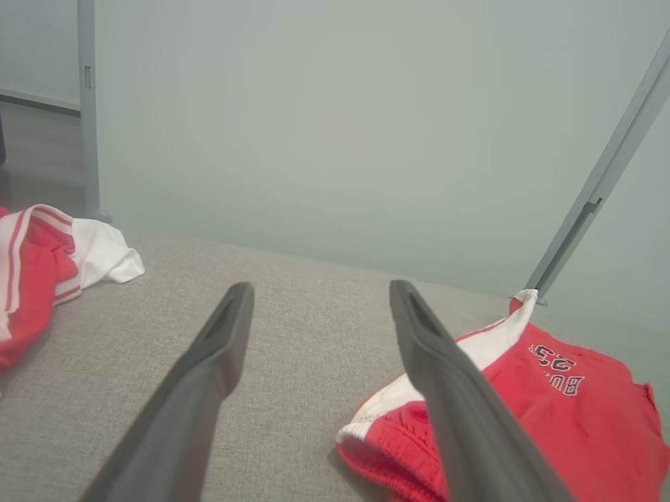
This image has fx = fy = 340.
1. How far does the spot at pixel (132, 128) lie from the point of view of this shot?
60.4 cm
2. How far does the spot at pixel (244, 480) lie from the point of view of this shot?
16.8 cm
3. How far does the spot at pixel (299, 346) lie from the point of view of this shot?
26.5 cm
